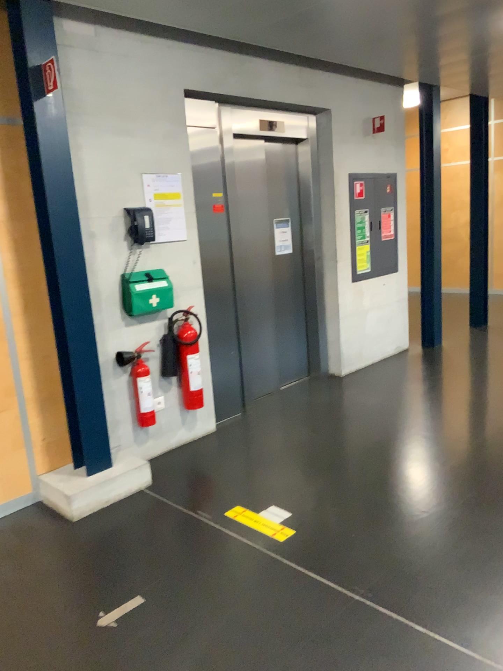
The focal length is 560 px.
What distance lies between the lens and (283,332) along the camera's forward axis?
495 centimetres

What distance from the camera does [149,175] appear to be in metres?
3.45

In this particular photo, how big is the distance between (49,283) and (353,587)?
2.10m

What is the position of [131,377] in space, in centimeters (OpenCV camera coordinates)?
(-73, 30, 340)

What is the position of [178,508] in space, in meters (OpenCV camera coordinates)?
(-0.38, 0.95, 2.93)

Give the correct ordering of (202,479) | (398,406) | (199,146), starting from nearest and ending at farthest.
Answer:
(202,479), (199,146), (398,406)

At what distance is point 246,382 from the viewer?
4.57 meters

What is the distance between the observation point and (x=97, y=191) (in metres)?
3.20

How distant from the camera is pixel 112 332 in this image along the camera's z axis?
3.34 m

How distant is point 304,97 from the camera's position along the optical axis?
4.43m

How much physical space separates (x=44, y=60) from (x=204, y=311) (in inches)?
70.6

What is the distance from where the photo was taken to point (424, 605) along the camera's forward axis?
2092mm

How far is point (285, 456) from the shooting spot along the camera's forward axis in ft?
11.5

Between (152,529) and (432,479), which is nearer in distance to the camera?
(152,529)

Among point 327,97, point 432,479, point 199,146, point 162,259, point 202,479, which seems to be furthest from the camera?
point 327,97

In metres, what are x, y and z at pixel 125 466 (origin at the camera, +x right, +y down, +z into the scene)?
(-0.73, 0.81, 3.29)

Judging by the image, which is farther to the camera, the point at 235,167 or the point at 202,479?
the point at 235,167

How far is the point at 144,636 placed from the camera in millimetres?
2037

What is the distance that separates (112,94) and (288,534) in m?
2.58

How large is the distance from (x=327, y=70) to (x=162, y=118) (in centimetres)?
172

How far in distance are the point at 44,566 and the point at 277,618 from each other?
3.67 ft

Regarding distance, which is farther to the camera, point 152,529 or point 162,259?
point 162,259

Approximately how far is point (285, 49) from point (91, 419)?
2.82 metres
